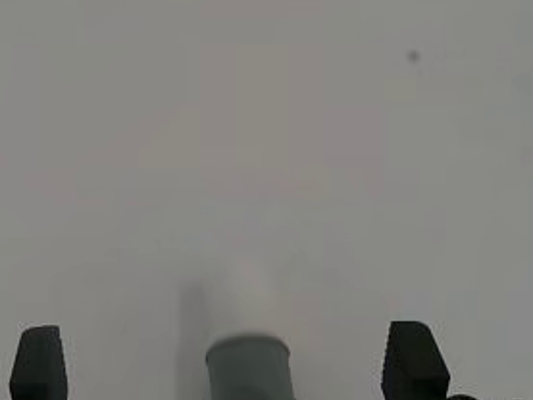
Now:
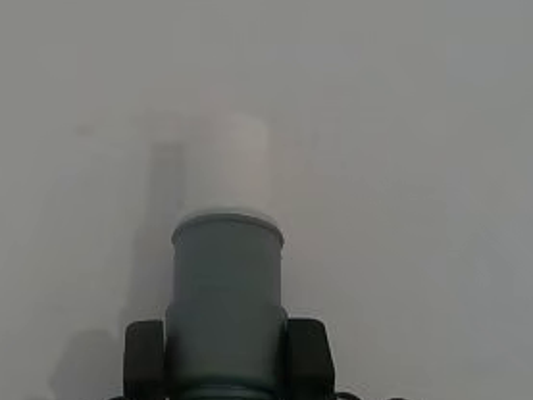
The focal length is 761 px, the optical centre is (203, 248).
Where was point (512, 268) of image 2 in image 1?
[451, 385]
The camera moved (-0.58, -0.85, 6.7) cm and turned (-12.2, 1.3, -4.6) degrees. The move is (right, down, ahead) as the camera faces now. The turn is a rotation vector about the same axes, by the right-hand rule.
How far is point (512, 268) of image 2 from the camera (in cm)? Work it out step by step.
Same point in image 1: (451, 385)
Lens distortion: small
With the camera's turn undone = (451, 385) rotated by (12.2, -1.3, 4.6) degrees = (423, 240)
Disparity in x = 423 − 512 = -89 px
Pixels from centre = 423 − 203 = 220 px
Depth = (focal length × move right − pixels from centre × move ahead) ÷ disparity = (761 × (-0.58) − 220 × 6.7) ÷ (-89) = (-441.38 − 1474) ÷ (-89) = -1915.38 ÷ (-89) = 21.5 cm
